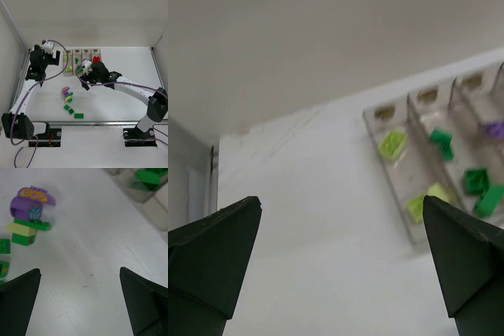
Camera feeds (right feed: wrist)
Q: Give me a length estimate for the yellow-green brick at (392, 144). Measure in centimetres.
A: 5.7
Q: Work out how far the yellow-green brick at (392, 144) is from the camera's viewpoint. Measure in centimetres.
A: 46.1
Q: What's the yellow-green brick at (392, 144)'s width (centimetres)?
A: 3.5
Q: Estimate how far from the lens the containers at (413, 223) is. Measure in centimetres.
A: 41.3
